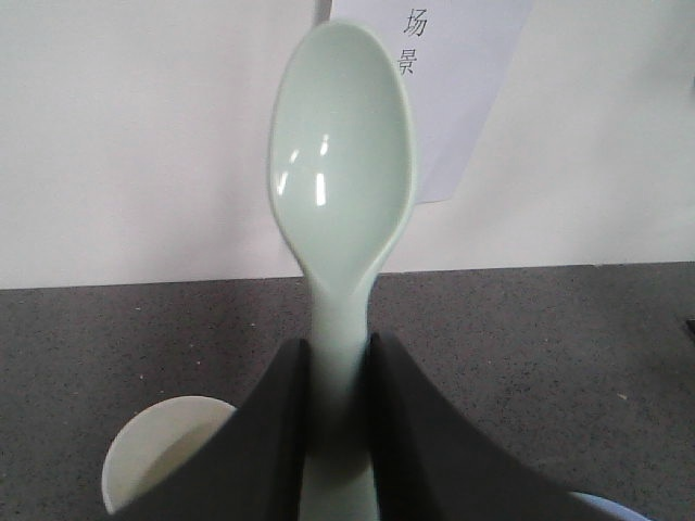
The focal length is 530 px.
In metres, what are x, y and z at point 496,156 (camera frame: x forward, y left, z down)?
(0.572, -0.169, -0.085)

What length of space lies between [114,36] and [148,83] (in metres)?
0.04

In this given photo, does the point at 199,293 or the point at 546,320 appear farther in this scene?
the point at 546,320

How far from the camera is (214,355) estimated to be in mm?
528

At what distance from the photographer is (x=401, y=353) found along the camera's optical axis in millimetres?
109

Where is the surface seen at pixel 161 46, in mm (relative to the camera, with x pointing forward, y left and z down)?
(414, 132, -145)

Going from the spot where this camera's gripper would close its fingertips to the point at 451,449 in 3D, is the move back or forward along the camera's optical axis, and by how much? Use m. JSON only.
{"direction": "back", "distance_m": 0.045}

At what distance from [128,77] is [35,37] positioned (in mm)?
66

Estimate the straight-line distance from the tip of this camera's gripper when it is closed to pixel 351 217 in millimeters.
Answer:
35

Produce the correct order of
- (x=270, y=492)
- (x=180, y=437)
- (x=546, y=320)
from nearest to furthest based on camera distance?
(x=270, y=492)
(x=180, y=437)
(x=546, y=320)

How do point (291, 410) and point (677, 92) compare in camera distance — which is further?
point (677, 92)

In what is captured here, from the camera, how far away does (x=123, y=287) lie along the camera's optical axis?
0.57 meters

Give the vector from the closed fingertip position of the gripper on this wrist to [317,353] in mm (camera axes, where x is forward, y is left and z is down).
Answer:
(-8, 4, -6)

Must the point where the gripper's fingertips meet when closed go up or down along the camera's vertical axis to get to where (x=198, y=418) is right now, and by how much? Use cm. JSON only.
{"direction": "down", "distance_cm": 8.9}

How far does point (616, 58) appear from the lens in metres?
0.52

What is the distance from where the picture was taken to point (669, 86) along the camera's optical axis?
55.6 cm

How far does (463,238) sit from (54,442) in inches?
18.12

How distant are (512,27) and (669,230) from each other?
426 mm

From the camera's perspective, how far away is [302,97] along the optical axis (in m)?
0.14

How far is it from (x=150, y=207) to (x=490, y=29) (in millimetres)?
343

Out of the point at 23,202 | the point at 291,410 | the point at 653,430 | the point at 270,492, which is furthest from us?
the point at 653,430

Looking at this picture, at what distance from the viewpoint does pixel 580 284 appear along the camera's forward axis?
699 millimetres

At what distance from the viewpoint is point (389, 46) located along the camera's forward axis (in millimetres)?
404

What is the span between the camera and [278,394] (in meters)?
0.09

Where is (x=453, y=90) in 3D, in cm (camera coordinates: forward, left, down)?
(48.2, -10.4, -13.1)

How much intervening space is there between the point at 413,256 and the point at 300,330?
16.9cm

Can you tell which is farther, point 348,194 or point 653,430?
point 653,430
